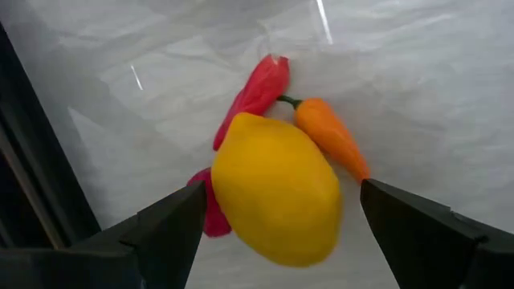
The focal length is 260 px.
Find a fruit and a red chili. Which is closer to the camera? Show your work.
Fruit: at (275, 189), depth: about 8.7 cm
Red chili: at (255, 95), depth: about 11.5 cm
Depths: 8.7 < 11.5
Closer: fruit
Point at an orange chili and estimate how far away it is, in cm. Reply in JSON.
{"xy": [333, 139], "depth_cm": 11.1}
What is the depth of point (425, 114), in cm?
11.5
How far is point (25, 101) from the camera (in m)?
0.149
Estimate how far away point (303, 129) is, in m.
0.114
